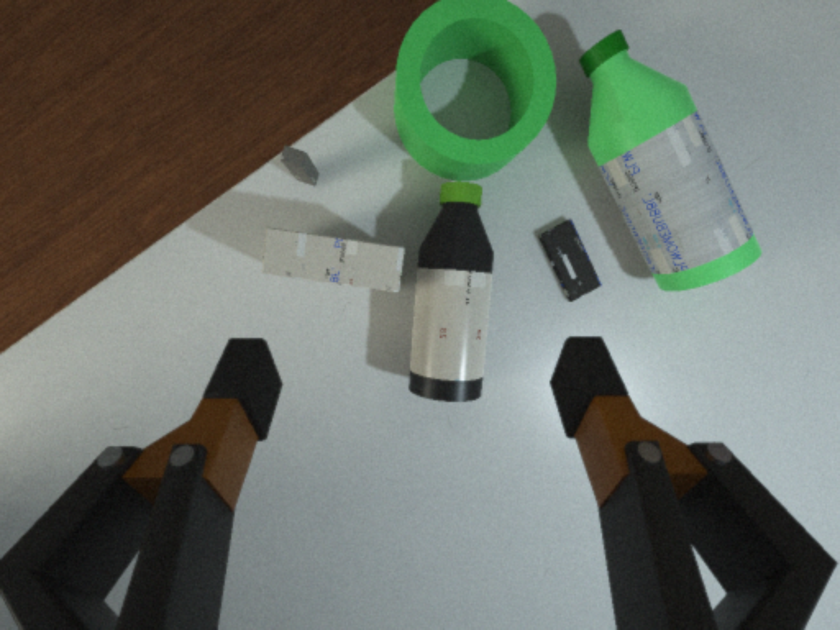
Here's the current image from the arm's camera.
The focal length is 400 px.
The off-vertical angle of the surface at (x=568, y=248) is 90°.
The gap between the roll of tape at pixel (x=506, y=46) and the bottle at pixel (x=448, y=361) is 0.011 meters.
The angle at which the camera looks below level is 83°.
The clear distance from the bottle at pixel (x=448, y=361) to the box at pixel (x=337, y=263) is 0.012 meters.
